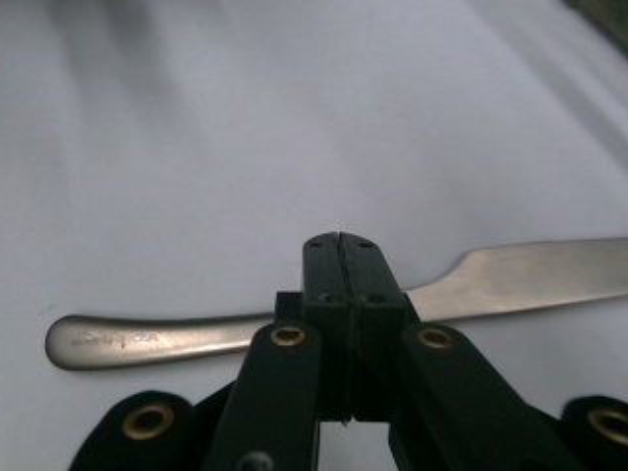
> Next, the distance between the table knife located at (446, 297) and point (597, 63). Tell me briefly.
That's roughly 4.3 in.
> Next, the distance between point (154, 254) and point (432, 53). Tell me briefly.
That's roughly 5.2 in.
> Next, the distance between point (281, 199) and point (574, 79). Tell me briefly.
That's roughly 4.6 in.
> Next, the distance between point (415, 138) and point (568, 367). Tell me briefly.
That's roughly 3.5 in.
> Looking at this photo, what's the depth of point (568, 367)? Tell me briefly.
I'd estimate 4.9 in.
